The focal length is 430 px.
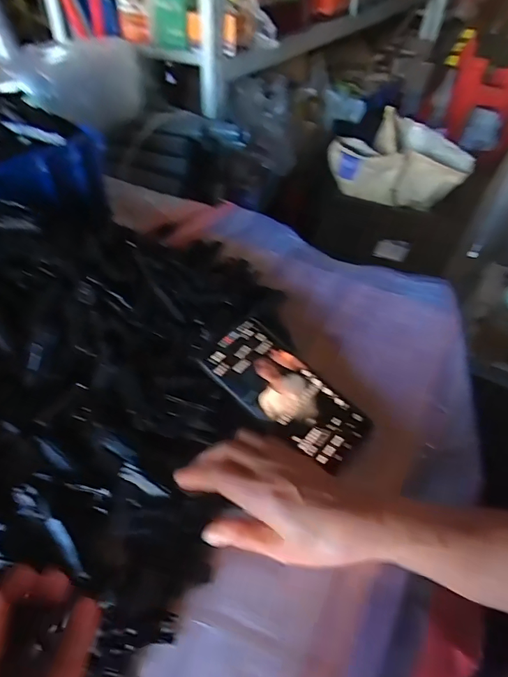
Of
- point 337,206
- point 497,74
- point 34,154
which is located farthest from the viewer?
point 497,74

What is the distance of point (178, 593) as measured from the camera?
12.11 inches

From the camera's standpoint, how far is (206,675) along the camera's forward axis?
276mm

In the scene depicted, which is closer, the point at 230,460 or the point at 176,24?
the point at 230,460

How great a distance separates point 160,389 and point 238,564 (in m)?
0.156

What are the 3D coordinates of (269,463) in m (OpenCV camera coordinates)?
(0.011, 0.089, 0.309)

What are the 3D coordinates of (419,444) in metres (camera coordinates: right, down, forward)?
(0.154, 0.099, 0.403)

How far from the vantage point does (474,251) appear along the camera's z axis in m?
1.108

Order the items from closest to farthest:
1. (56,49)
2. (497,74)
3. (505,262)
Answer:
(56,49)
(505,262)
(497,74)

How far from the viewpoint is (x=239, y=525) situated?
0.308 metres

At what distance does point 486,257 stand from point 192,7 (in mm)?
870

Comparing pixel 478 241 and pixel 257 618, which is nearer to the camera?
pixel 257 618

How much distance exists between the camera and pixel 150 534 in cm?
32.3

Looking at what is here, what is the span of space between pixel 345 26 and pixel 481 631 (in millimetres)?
1726

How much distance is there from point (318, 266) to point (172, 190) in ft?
1.244

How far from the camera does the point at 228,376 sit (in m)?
0.402

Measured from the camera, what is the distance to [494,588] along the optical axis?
321mm

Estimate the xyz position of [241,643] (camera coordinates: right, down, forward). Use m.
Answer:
(-0.009, 0.204, 0.289)

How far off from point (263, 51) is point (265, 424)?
3.352ft

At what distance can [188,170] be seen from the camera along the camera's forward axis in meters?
0.831

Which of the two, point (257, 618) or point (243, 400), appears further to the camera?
point (243, 400)

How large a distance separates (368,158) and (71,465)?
0.991 meters

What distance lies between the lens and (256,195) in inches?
47.74
